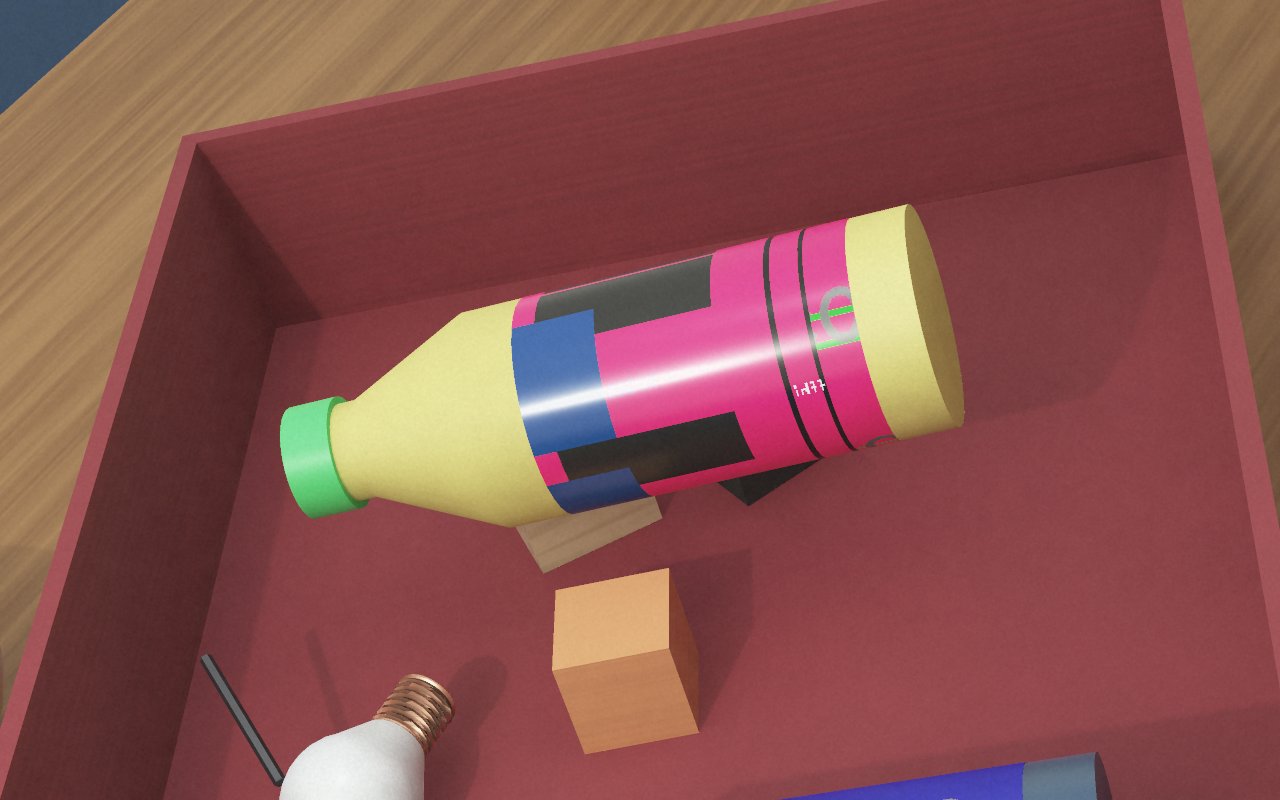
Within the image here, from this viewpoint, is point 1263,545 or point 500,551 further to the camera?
point 500,551

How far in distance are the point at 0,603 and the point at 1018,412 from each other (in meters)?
0.302

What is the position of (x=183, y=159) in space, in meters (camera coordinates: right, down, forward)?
(-0.137, -0.072, 0.885)

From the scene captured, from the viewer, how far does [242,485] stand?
2.861ft

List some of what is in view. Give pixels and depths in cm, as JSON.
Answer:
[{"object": "cube", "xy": [626, 661], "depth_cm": 72.4}, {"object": "bulb", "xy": [376, 749], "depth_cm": 71.8}]

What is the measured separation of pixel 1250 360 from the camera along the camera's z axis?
79.9 cm

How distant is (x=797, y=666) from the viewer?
2.454ft

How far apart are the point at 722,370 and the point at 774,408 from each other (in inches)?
0.62

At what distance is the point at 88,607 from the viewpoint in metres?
0.747

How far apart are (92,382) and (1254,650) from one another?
40.3cm

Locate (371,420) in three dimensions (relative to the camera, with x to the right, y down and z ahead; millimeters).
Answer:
(-68, 5, 751)

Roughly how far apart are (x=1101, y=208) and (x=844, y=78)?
8.5 cm

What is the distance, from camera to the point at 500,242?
2.979 ft

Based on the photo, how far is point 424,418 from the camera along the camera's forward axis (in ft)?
2.424

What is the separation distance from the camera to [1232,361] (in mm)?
682

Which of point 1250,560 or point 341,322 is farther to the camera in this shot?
point 341,322

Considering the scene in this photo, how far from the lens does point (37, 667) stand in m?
0.712
